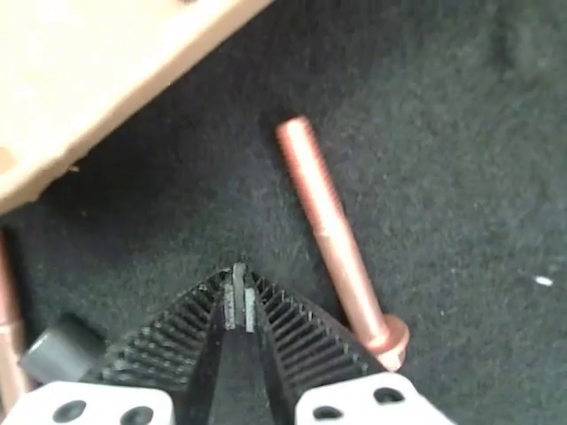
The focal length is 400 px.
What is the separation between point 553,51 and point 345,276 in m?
0.105

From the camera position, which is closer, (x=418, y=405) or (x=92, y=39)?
(x=418, y=405)

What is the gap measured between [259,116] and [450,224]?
0.081 m

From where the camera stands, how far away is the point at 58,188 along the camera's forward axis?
6.00 inches

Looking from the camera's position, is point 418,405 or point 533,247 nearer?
point 418,405

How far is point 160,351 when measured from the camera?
92 millimetres

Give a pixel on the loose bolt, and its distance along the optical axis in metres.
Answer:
(335, 235), 0.141 metres

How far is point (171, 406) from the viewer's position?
2.84 inches

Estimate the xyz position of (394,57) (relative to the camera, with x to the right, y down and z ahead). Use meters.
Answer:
(0.037, -0.052, 0.137)

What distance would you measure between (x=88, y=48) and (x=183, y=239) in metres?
0.074

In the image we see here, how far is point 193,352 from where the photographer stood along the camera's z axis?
93 mm

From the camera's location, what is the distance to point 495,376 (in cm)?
16.3

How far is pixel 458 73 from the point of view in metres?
0.138

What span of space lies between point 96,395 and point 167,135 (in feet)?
0.314

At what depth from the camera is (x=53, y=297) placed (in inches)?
6.40

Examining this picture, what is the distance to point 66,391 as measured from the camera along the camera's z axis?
0.074 m

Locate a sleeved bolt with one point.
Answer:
[11,343]

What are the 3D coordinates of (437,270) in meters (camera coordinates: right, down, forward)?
(0.058, 0.023, 0.154)
